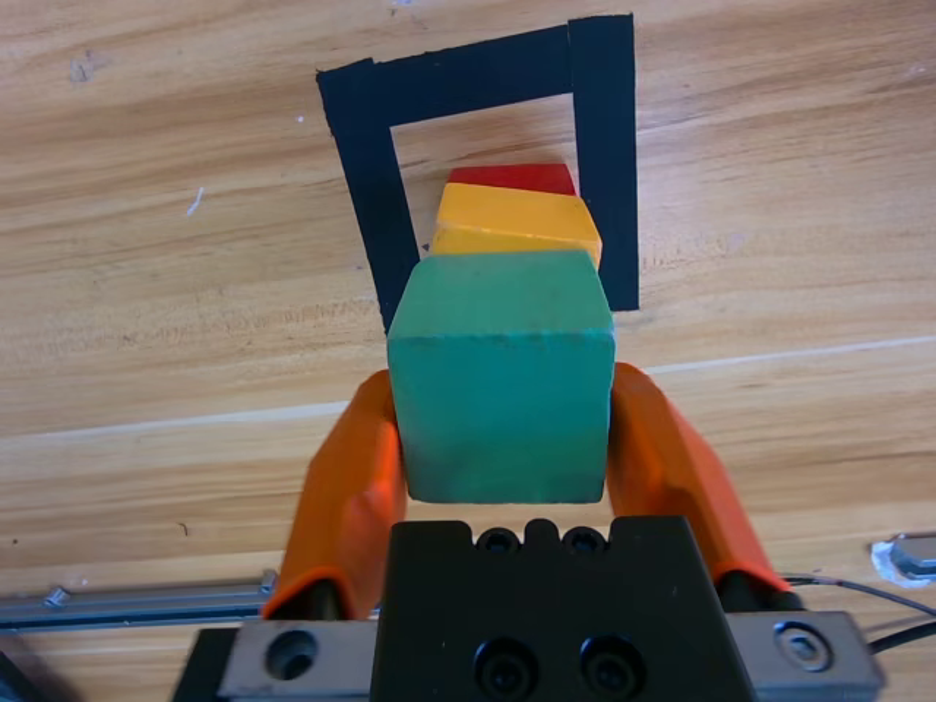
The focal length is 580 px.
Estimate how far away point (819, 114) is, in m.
0.187
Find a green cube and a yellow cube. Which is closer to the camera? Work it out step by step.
Green cube: pixel (502, 337), depth ≈ 10.0 cm
Yellow cube: pixel (483, 220), depth ≈ 14.5 cm
Compare the depths: 10.0 < 14.5
Answer: green cube
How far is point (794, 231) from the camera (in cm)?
20.7
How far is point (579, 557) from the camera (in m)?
0.073
